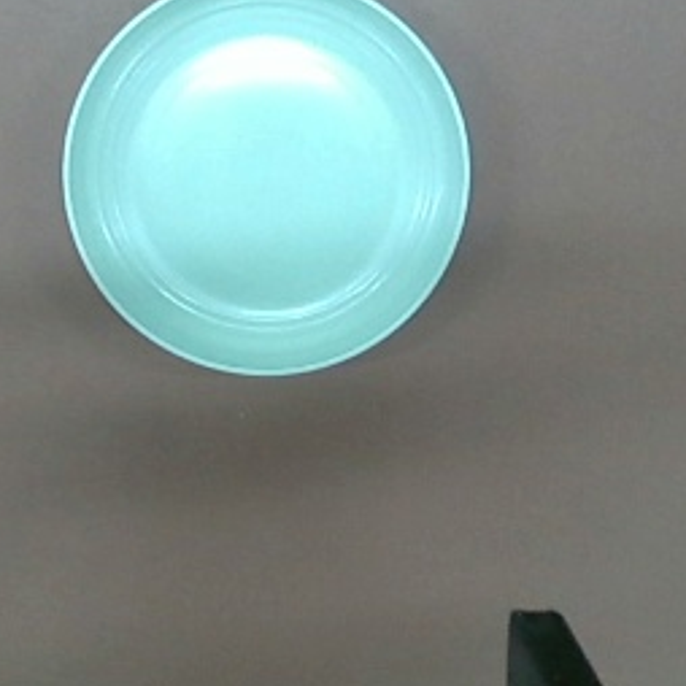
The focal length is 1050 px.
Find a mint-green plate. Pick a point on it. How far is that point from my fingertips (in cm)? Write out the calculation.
Where the fingertips would meet: pixel (201, 634), depth ≈ 16.4 cm
Mint-green plate: pixel (268, 147), depth ≈ 52.6 cm
Ahead = object depth − fingertip depth = 52.6 − 16.4 = 36.2 cm
Right of the fingertips ≈ 1.1 cm
Down from the fingertips ≈ -10.8 cm
Total distance = √(ahead² + right² + down²) = √(36.2² + 1.1² + (-10.8)²) = 37.8 cm
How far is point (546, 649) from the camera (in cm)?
13.4
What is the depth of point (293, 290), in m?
0.54
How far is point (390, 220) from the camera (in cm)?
53.0
